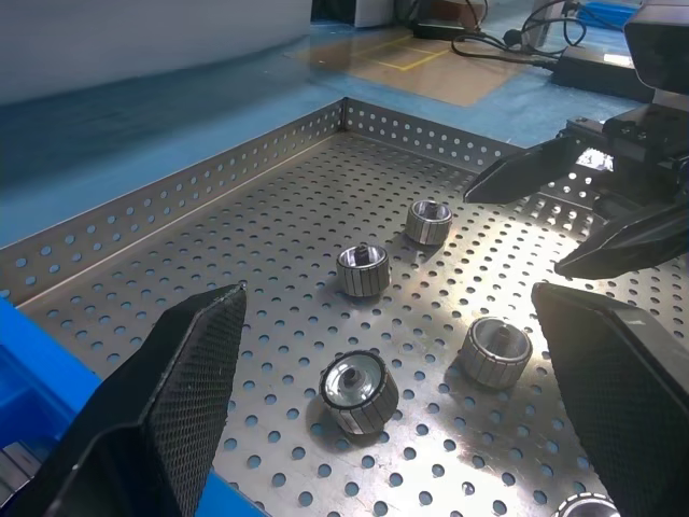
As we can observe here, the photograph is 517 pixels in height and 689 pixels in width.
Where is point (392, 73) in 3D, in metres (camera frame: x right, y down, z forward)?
(0.083, -0.322, 0.705)

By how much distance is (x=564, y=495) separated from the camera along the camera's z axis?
0.186m

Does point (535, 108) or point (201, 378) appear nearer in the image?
point (201, 378)

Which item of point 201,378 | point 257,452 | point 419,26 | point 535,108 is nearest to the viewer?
point 201,378

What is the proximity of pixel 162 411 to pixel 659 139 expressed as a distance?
244 mm

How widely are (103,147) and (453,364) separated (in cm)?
40.1

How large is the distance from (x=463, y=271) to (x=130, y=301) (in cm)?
23.0

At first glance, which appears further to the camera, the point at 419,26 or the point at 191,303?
the point at 419,26

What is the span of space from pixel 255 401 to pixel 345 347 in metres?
0.060

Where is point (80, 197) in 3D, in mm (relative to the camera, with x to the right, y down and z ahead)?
(-222, -56, 350)

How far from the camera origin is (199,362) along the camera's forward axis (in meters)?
0.075

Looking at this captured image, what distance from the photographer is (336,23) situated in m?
1.009

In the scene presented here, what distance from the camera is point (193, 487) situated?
0.234 feet

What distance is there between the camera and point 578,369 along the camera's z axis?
83mm

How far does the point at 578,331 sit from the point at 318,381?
0.545 ft

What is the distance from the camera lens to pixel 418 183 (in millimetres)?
410

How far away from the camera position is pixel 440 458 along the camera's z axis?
7.83 inches

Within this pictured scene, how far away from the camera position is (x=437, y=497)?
0.185 metres

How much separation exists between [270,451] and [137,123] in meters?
0.425

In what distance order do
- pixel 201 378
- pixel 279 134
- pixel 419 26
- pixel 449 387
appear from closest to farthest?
pixel 201 378
pixel 449 387
pixel 279 134
pixel 419 26

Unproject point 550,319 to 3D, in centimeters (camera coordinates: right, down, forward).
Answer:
(4.7, 1.3, 9.4)

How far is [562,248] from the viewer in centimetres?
33.9

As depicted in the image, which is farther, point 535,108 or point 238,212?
point 535,108
